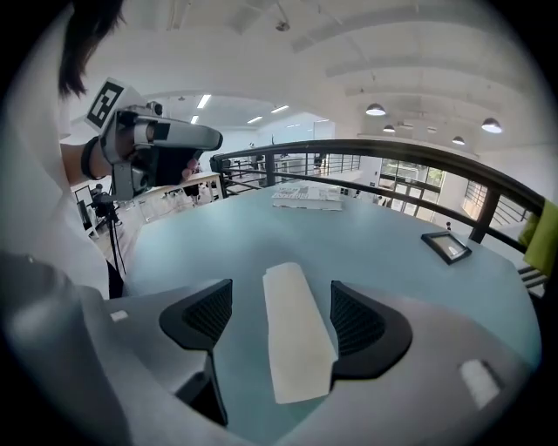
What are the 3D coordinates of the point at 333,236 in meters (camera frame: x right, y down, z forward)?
(0.128, 0.044, 0.298)

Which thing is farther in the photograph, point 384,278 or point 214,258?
point 214,258

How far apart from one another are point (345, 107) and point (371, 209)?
5.399m

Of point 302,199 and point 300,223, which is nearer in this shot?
point 300,223

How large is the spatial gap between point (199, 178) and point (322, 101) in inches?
155.38

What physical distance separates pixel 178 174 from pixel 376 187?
2.400 feet

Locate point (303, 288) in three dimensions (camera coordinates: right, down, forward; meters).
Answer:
(0.032, 0.094, 0.159)

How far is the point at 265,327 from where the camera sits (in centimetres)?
13.4

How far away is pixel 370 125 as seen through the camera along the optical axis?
4105 mm

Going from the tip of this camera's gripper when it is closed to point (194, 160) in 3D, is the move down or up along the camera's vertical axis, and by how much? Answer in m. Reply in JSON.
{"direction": "up", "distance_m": 0.133}

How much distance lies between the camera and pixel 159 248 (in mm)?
268

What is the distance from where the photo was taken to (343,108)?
3513 millimetres

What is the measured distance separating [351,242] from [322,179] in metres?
0.573

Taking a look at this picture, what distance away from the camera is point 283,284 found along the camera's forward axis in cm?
16.7

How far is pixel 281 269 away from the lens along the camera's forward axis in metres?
0.193

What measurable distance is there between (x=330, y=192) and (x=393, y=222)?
0.828ft

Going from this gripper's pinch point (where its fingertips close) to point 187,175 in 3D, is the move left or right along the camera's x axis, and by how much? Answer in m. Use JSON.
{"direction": "left", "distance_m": 0.124}

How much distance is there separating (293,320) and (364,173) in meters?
6.574

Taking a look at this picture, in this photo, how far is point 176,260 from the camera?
0.237 m

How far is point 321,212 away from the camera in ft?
1.359

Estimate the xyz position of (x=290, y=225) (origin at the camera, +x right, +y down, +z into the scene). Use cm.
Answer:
(3.0, 2.0, 35.4)

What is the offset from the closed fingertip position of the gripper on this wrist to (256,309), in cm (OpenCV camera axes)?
(-2.5, 7.3, 5.0)

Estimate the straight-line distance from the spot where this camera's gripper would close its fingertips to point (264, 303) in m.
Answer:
0.090

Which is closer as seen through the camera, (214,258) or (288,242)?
(214,258)

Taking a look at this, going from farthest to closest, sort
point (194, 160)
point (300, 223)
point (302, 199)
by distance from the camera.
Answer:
point (302, 199) → point (300, 223) → point (194, 160)

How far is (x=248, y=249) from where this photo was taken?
0.272 meters

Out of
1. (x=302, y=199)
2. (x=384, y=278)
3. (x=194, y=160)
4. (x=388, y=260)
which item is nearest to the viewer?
(x=194, y=160)
